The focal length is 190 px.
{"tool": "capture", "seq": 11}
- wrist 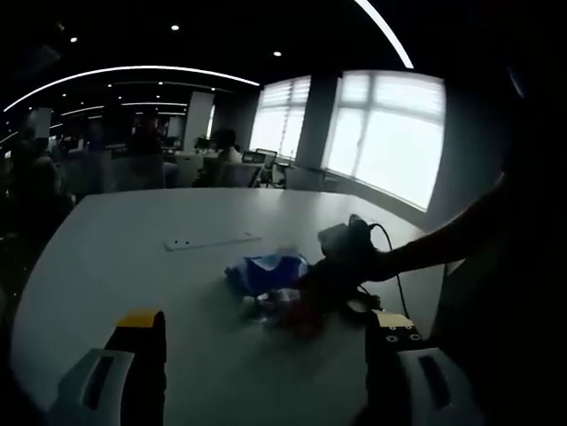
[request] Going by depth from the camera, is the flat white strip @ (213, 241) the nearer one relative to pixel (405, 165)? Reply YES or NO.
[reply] YES.
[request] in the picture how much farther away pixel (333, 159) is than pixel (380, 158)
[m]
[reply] About 0.66 m.
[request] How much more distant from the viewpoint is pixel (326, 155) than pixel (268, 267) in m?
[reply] About 2.38 m.
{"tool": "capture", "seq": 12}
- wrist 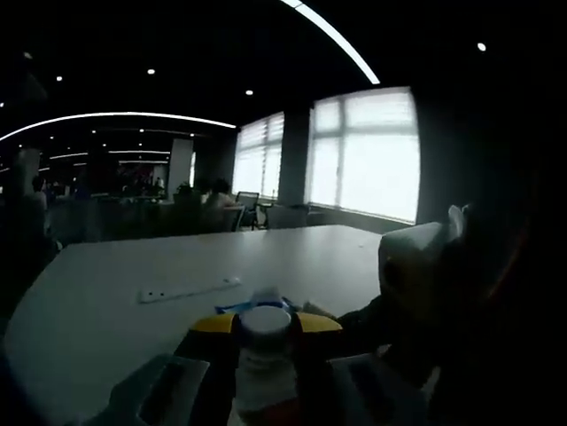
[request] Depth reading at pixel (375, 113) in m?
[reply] About 1.85 m.
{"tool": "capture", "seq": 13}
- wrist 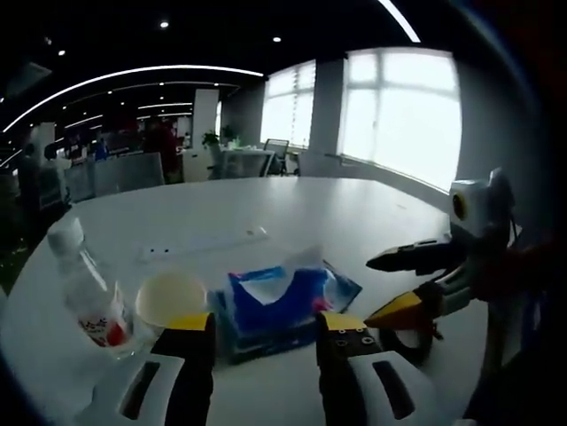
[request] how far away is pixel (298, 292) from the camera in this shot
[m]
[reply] About 0.21 m.
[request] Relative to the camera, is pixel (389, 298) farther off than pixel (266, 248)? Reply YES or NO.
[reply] NO.
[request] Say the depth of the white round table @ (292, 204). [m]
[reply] About 0.58 m.
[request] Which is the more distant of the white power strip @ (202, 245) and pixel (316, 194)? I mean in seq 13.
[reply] Pixel (316, 194).
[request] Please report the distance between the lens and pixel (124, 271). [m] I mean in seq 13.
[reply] About 0.26 m.
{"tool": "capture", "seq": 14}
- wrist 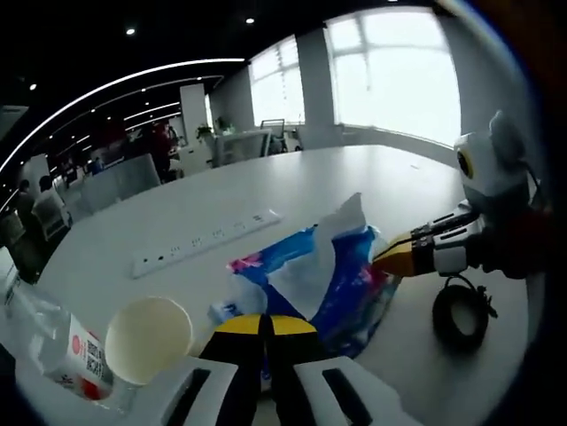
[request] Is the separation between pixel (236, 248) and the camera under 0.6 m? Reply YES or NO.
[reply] YES.
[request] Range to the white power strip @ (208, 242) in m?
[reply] About 0.32 m.
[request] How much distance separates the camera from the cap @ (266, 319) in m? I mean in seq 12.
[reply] About 0.10 m.
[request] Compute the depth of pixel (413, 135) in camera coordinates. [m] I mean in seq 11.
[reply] About 1.57 m.
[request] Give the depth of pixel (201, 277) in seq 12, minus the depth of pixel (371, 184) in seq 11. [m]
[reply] -1.71 m.
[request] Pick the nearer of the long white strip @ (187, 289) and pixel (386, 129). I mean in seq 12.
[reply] The long white strip @ (187, 289).
